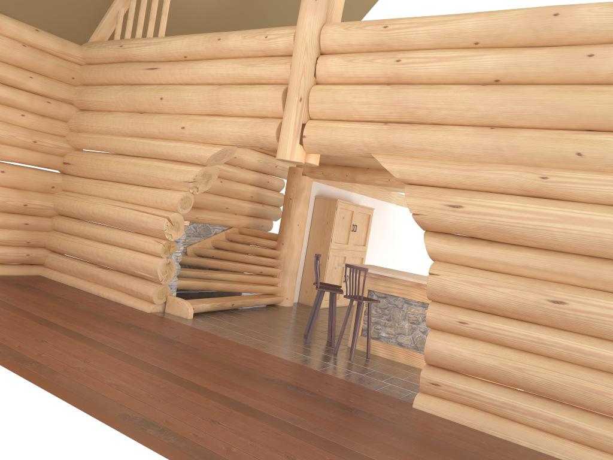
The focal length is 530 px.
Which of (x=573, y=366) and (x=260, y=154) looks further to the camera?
(x=260, y=154)

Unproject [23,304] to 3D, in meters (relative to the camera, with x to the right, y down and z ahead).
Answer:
(-4.04, 1.06, 7.56)

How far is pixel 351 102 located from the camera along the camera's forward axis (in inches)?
263

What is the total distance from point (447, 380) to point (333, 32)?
454 centimetres

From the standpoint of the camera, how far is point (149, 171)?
8730mm

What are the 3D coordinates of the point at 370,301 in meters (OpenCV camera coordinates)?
(0.91, 1.02, 7.57)

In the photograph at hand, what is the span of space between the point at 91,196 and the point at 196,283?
2.53m

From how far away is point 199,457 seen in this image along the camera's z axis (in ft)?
12.7

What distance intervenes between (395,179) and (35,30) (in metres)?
6.89

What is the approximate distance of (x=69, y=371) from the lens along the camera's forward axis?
522 centimetres

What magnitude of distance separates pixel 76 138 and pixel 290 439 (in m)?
7.65

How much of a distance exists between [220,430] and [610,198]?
13.8 feet

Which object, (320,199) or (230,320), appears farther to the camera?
(320,199)

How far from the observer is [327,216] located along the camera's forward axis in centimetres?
1161

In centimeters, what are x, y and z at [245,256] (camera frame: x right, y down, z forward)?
(-126, 55, 1093)

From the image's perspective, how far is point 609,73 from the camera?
5.24m

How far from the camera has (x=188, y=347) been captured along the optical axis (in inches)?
266

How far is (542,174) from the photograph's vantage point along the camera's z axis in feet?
17.8

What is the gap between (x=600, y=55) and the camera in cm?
526

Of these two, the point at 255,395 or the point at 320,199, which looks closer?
the point at 255,395

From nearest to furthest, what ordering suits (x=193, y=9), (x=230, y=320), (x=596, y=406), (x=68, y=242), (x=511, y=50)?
(x=596, y=406) < (x=511, y=50) < (x=230, y=320) < (x=68, y=242) < (x=193, y=9)

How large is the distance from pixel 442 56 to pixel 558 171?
6.22ft

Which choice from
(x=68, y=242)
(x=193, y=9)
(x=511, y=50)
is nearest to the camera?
(x=511, y=50)
